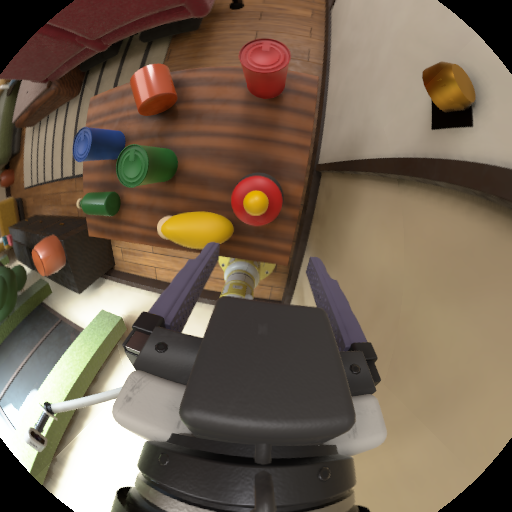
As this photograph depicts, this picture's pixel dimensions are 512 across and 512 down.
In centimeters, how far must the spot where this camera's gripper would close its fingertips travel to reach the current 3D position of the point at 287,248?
31.5

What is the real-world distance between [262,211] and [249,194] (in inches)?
1.46

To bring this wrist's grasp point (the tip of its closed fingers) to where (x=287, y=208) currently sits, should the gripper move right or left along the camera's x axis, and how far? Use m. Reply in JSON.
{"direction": "right", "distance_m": 0.067}

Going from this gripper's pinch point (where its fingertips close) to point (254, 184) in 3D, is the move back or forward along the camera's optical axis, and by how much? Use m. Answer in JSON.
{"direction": "forward", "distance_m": 0.152}

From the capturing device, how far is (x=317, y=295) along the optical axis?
0.417 feet

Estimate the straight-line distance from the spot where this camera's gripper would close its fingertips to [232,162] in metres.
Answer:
0.316

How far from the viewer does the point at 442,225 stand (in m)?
0.206

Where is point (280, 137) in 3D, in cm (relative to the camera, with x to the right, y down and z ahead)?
(5.5, -26.4, 36.1)

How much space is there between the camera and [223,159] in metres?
0.390

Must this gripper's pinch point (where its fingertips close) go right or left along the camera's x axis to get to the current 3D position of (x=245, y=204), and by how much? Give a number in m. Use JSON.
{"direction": "left", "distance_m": 0.025}

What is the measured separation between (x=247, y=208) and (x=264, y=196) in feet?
0.117

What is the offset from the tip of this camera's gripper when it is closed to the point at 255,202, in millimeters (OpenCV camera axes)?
(-8, -90, 136)

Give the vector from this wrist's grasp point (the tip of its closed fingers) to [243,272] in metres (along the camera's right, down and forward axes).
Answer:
(-0.072, 0.083, 0.804)

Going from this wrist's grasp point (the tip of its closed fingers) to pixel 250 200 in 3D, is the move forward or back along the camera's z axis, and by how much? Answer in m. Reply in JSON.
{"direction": "forward", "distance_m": 0.138}

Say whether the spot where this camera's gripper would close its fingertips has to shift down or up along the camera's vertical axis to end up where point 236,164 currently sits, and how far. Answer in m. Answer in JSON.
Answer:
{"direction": "up", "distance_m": 0.210}

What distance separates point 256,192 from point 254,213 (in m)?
0.037

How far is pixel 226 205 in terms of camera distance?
43.7cm

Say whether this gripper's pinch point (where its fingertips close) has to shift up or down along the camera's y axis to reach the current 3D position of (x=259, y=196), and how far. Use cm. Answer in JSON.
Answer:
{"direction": "up", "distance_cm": 10.2}

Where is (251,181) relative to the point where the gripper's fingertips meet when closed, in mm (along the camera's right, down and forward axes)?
(-15, -135, 151)

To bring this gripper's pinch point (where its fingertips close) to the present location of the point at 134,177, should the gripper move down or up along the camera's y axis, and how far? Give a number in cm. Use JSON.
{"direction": "up", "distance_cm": 15.5}
